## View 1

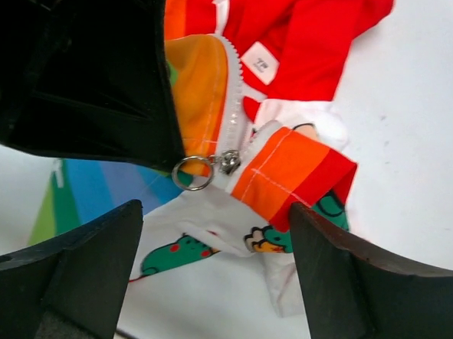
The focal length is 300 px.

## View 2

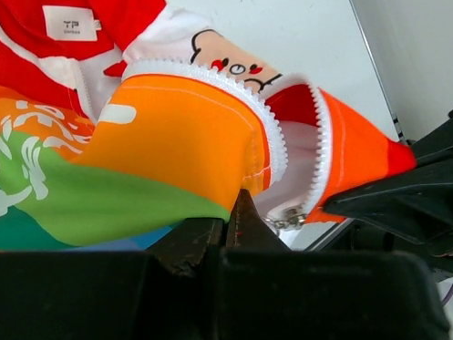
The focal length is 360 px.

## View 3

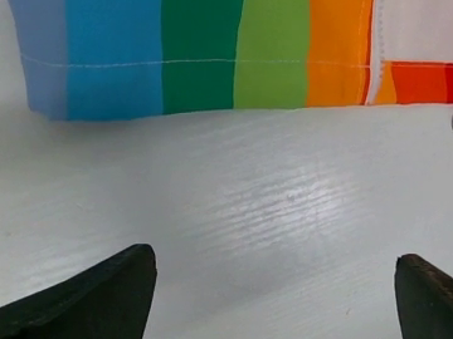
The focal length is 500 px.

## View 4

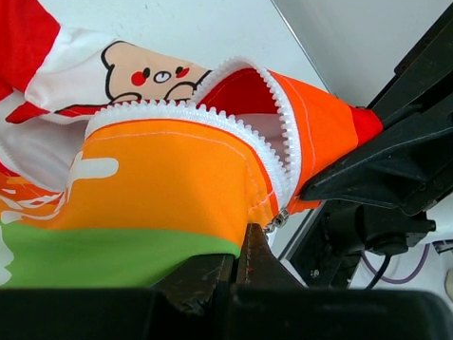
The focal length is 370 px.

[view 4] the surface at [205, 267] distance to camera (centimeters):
9
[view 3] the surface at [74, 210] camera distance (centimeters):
21
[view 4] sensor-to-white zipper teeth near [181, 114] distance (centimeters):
13
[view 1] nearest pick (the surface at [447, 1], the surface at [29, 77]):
surface at [29, 77]
